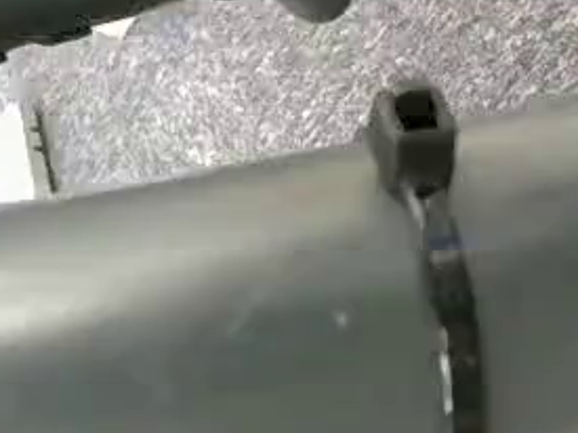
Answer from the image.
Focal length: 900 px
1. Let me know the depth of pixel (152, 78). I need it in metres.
1.23 metres
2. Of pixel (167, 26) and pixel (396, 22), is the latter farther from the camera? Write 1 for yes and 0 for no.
0
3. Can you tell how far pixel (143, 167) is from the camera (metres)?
1.23 metres
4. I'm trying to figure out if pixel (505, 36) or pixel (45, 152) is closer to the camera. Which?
pixel (505, 36)
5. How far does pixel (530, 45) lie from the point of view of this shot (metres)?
0.74 metres
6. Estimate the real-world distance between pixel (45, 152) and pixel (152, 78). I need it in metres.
0.32 metres
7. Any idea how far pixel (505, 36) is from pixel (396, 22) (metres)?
0.14 metres
